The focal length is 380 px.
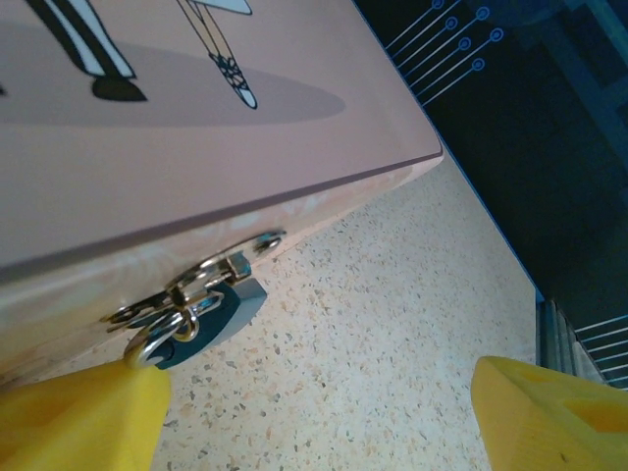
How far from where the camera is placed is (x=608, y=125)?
507 millimetres

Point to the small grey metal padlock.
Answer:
[220, 315]

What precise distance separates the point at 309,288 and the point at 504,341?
254 millimetres

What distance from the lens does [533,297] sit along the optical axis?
51.7 centimetres

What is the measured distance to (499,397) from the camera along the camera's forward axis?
81mm

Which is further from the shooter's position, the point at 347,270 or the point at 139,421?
the point at 347,270

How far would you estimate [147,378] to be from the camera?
84 millimetres

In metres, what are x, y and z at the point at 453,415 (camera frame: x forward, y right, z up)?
(0.229, 0.084, -0.109)

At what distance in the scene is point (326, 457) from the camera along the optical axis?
0.147 metres

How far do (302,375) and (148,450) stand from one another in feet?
0.264

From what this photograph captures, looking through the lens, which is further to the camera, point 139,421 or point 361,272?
point 361,272

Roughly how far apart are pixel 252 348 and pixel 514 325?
347 millimetres

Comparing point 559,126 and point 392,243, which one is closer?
point 392,243

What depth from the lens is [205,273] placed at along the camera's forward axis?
0.243ft

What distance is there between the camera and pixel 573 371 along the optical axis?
48.3cm

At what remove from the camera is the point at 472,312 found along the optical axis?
329 mm

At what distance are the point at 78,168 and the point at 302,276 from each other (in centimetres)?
14.3

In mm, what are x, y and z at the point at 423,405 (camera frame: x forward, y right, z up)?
(211, 61, -95)
